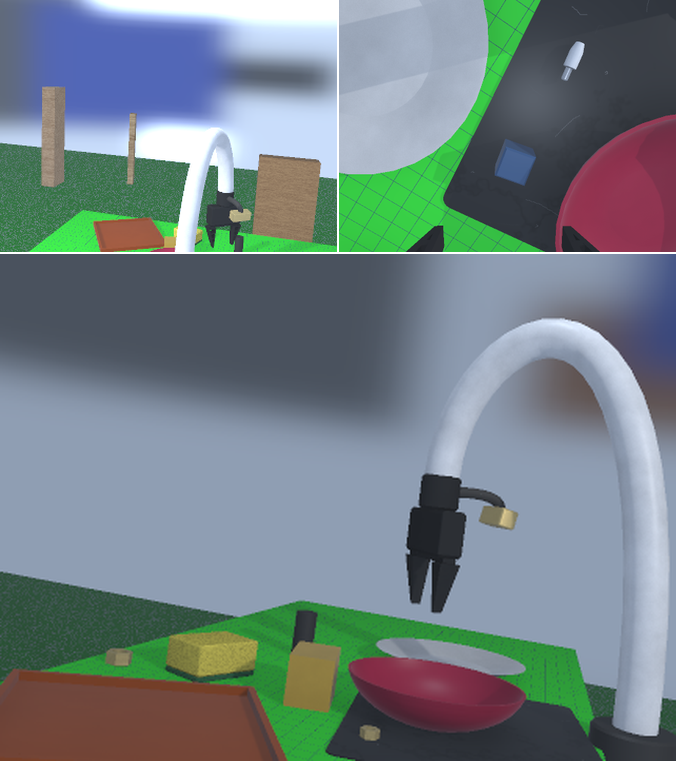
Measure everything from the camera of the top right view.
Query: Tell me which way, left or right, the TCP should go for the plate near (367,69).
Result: Left, that's it.
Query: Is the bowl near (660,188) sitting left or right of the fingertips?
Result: For the bowl near (660,188), it's right.
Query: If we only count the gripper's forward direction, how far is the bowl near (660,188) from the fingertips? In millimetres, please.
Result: Roughly 94 millimetres.
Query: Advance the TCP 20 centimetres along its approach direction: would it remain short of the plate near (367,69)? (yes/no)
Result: No.
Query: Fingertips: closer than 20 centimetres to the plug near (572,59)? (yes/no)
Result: Yes.
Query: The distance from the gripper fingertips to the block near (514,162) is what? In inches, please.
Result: Around 2.9 inches, I'd say.
